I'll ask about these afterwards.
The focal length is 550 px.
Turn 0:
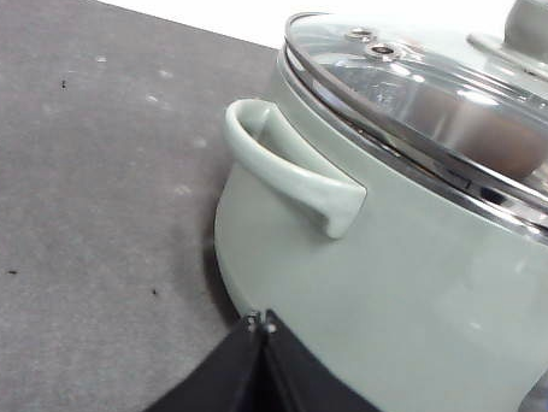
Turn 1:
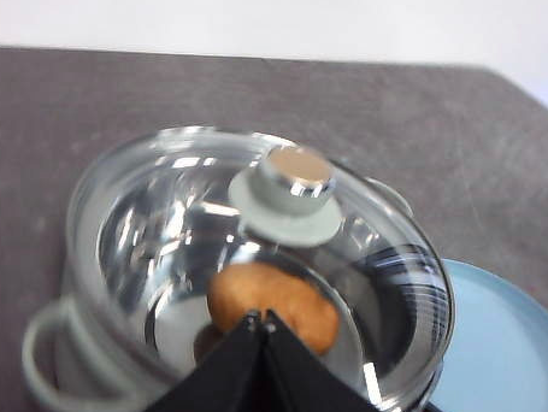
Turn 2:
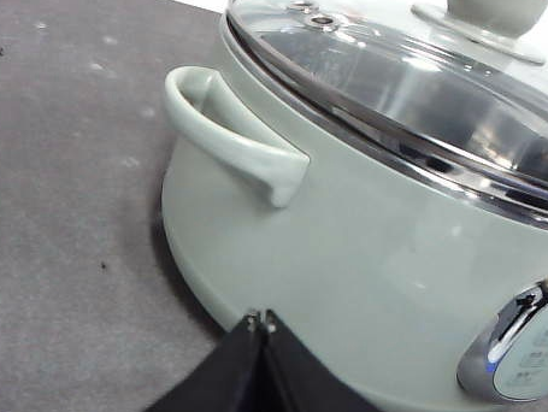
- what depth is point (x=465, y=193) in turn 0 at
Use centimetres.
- 18.7 centimeters
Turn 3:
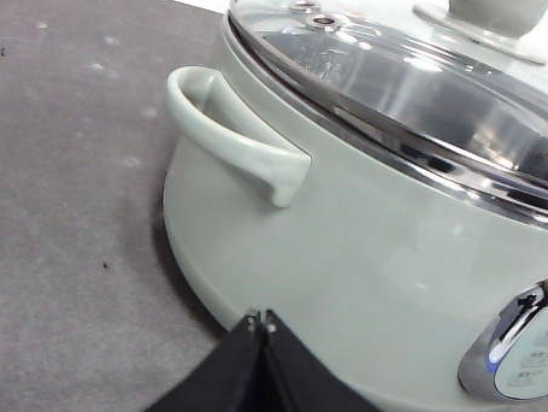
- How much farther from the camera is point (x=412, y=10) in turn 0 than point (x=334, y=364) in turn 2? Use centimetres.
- 59.3 centimeters
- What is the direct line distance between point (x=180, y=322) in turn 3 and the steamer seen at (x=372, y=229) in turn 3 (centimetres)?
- 12.6 centimeters
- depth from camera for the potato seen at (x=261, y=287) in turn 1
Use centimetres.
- 36.3 centimeters
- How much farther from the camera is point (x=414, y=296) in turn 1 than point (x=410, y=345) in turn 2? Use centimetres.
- 15.8 centimeters
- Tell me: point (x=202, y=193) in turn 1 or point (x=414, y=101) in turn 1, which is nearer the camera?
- point (x=202, y=193) in turn 1
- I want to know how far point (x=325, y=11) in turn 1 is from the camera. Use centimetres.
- 92.6 centimeters
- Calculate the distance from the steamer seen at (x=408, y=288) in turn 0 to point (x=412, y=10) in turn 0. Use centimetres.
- 71.5 centimeters
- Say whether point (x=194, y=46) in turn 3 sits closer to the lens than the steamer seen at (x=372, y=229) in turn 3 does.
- no
